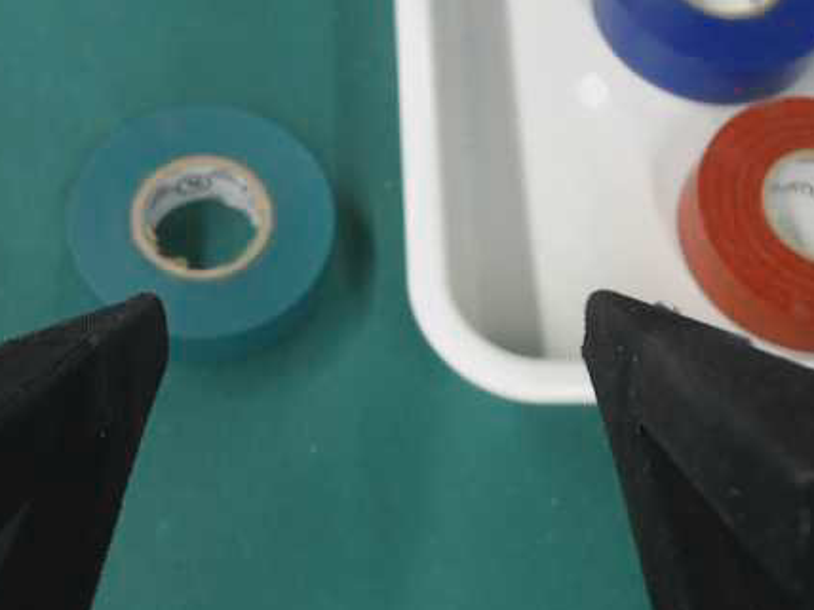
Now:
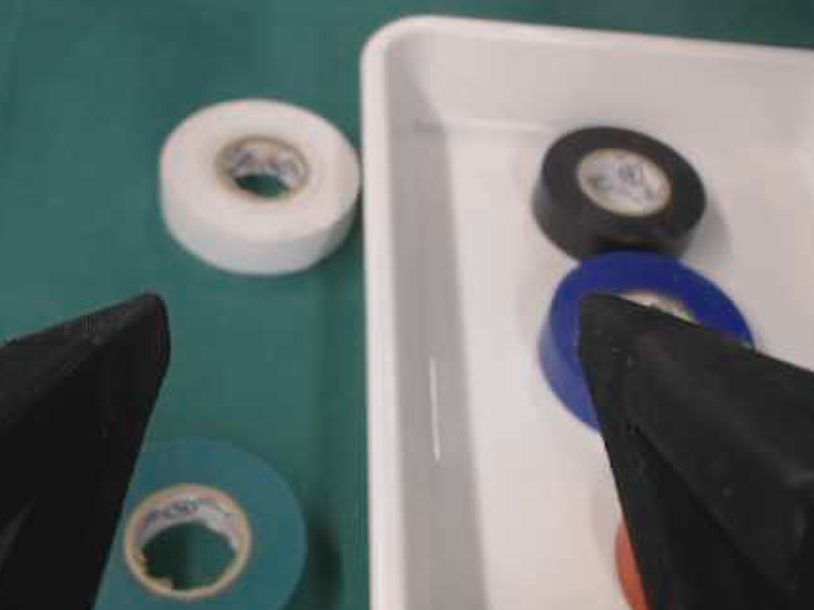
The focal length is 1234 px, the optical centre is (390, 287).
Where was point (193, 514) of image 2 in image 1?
[207, 189]
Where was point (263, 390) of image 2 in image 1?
[279, 51]
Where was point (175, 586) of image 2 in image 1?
[191, 266]
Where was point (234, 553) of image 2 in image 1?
[255, 230]
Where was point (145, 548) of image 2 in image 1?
[157, 227]
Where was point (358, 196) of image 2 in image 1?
out of view
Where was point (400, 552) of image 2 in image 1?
[439, 220]
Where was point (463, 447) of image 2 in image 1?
[506, 108]
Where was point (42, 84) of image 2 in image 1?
out of view
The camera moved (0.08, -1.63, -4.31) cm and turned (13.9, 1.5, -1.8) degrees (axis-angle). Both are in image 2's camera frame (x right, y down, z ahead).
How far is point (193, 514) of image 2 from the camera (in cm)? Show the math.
In image 1: (207, 189)
Lens distortion: small
With the camera's turn undone = (207, 189) rotated by (-13.9, -1.5, 1.8) degrees = (170, 484)
Parallax in y = 484 − 514 = -30 px
Pixels from centre = 484 − 287 = 197 px
Depth = (focal length × move down − pixels from centre × move ahead) ÷ parallax = (1234 × (-1.63) − 197 × (-4.31)) ÷ (-30) = (-2011.42 − (-849.07)) ÷ (-30) = -1162.35 ÷ (-30) = 38.7 cm
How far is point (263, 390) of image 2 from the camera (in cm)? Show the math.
In image 1: (279, 51)
Lens distortion: small
With the camera's turn undone = (279, 51) rotated by (-13.9, -1.5, 1.8) degrees = (251, 349)
Parallax in y = 349 − 390 = -41 px
Pixels from centre = 349 − 287 = 62 px
Depth = (focal length × move down − pixels from centre × move ahead) ÷ parallax = (1234 × (-1.63) − 62 × (-4.31)) ÷ (-41) = (-2011.42 − (-267.22)) ÷ (-41) = -1744.2 ÷ (-41) = 42.5 cm
